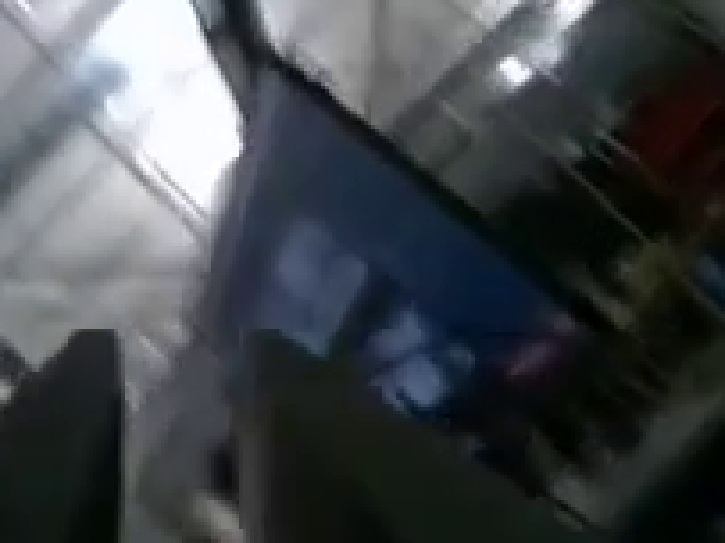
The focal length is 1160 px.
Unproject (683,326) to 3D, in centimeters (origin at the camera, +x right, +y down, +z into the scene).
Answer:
(123.7, 20.9, 514.7)

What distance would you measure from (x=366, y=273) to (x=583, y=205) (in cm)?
407.7

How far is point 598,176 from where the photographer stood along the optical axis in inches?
208.74

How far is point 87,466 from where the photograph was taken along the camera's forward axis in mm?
75

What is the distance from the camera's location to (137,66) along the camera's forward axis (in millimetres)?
4037

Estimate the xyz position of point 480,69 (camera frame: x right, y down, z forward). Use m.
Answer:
(0.477, -0.866, 5.184)

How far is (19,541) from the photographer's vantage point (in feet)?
0.212

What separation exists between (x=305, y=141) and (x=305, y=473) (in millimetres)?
1161

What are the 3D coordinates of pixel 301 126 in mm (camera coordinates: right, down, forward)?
(-65, -150, 1225)

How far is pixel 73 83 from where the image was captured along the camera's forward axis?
12.678ft

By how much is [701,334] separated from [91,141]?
258.0 cm

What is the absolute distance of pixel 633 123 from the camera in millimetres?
5321

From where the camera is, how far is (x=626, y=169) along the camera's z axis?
5290 mm

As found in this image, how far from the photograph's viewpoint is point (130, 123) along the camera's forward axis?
13.781 feet

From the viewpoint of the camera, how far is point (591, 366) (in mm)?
1180

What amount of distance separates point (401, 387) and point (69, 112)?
283.7 cm
